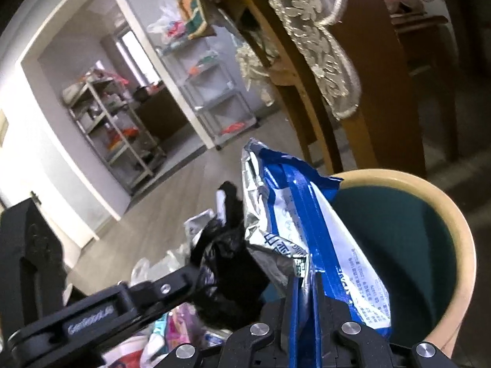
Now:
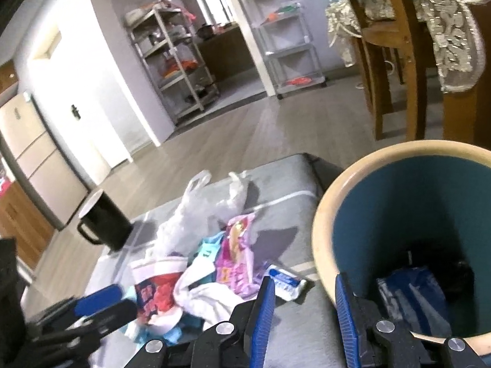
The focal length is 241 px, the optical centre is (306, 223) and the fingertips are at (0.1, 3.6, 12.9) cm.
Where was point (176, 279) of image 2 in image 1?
[140, 356]
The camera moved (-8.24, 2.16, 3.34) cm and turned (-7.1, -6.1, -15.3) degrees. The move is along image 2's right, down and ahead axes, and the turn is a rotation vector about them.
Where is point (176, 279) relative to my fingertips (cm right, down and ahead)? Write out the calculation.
Same point in image 1: (140, 356)
Lens distortion: too large to triangulate
Estimated depth ≈ 22.5 cm
Right of the camera ≈ -13.8 cm
Down from the camera ≈ 6.0 cm
Offset = (right, down, depth) - fingertips = (-13.8, 6.0, 22.5) - (0.1, 3.6, 12.9) = (-13.9, 2.4, 9.6) cm
Would the fingertips close on that exact spot? no
